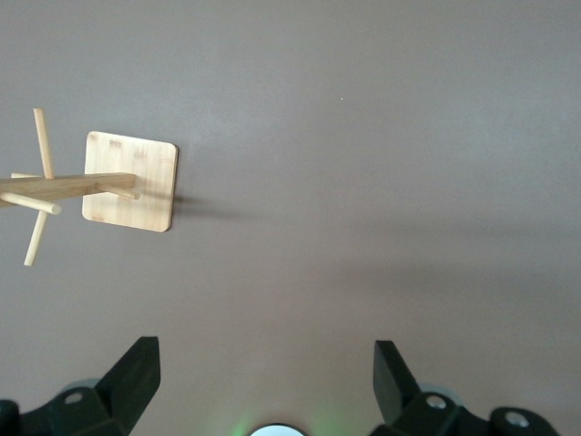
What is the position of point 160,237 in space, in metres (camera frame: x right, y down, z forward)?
(-0.239, 0.036, 0.670)

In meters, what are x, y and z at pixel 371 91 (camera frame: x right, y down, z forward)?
(0.138, -0.215, 0.623)

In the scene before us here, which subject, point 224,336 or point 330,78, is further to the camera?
point 224,336

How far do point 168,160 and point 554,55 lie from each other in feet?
2.218

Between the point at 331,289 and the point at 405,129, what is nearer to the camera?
the point at 405,129

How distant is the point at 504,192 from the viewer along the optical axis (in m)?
0.638

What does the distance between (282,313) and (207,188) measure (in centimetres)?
26.7

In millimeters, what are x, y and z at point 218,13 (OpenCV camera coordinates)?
(-121, -344, 615)

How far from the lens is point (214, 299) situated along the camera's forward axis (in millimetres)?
682

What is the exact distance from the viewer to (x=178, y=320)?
0.690 meters

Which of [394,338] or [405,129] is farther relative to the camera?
[394,338]

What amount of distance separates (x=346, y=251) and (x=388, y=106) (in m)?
0.263

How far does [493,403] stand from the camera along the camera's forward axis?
0.691 metres

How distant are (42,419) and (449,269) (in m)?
0.663

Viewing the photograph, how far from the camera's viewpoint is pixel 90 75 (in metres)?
0.635

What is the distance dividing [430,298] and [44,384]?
773mm

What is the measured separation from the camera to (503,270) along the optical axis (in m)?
0.656

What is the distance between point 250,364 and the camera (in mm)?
697

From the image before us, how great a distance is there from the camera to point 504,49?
607 mm

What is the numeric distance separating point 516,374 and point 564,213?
0.313 metres

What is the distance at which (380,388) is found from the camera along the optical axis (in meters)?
0.137
